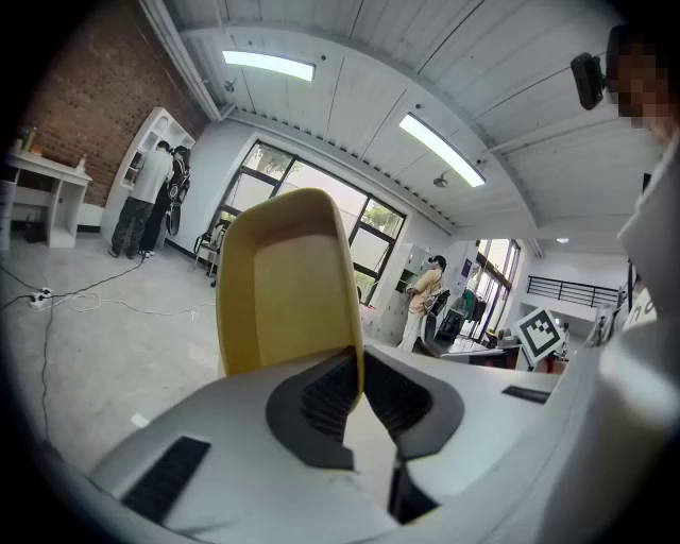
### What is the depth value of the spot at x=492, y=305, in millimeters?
4358 millimeters from the camera.

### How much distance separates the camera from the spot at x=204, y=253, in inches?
The depth is 83.2 inches.

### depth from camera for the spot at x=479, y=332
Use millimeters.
4336 millimeters from the camera.

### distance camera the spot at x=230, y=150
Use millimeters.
It's roughly 2008 millimeters from the lens.

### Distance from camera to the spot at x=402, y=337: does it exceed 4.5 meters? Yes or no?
no

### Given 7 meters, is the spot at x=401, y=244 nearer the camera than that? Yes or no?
yes

